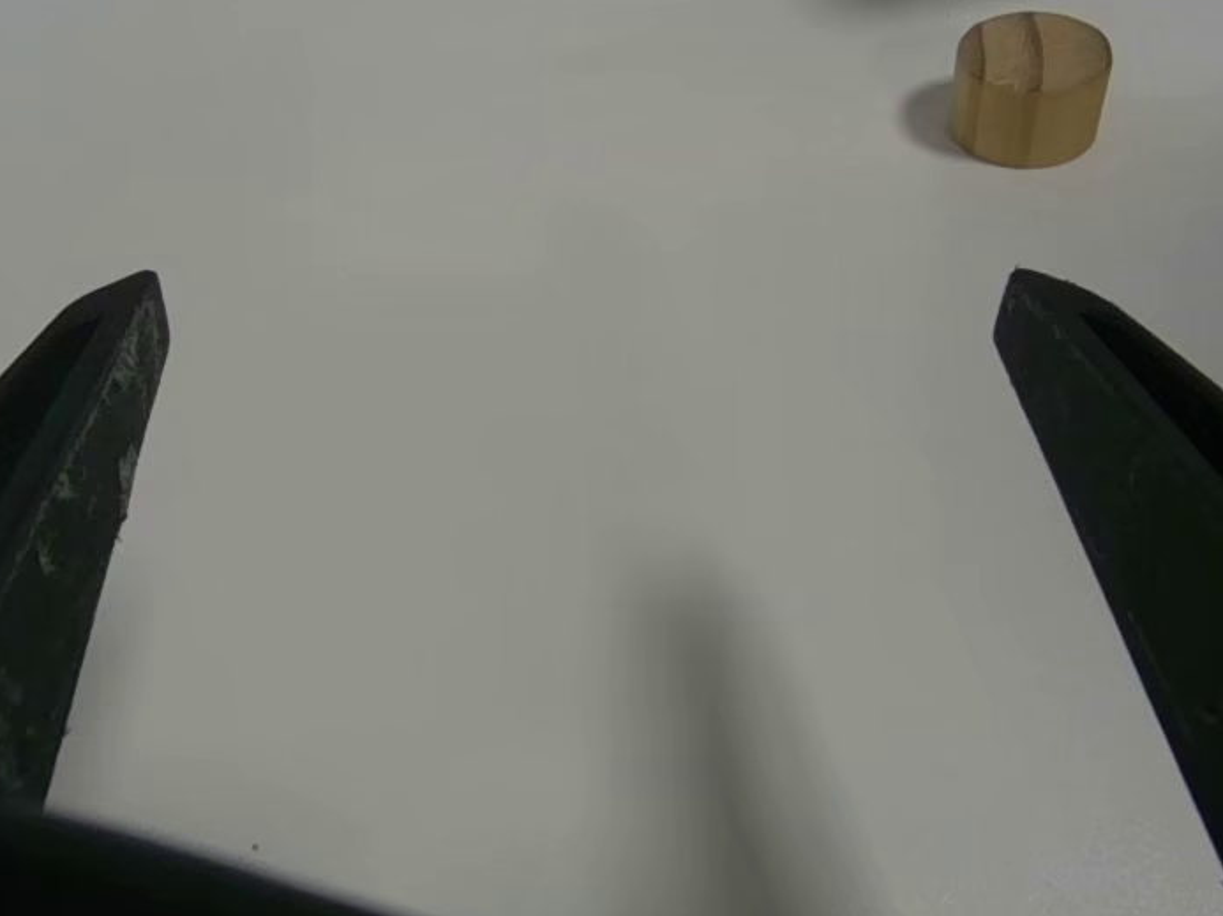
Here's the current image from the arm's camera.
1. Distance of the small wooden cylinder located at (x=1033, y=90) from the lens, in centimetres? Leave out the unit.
24.1
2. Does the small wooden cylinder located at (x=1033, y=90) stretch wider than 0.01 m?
Yep
